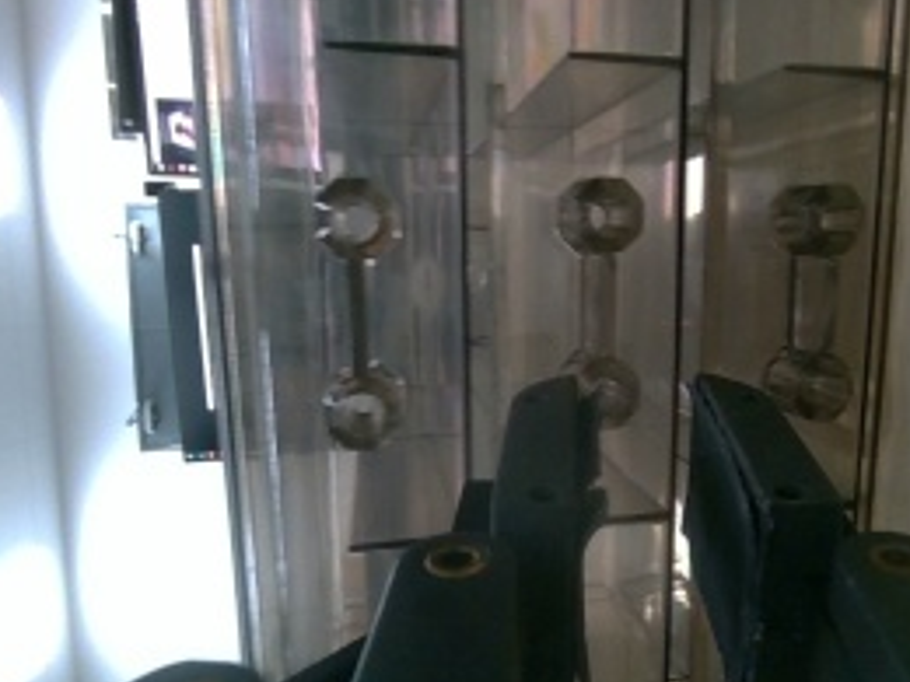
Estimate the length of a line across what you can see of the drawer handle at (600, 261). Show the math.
Real size ~ 3.0 cm
Endpoints: (600, 176), (600, 407)
Apparent size = 407 - 176 = 231 px
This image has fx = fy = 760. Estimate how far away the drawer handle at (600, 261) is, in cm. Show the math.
Distance = focal length * real size / apparent size = 760 * 3.0 / 231 = 9.9 cm
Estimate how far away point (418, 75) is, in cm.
10.3
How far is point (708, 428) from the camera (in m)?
0.09
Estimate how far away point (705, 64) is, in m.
0.11
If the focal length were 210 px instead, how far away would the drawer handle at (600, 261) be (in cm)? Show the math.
Distance = focal length * real size / apparent size = 210 * 3.0 / 231 = 2.7 cm
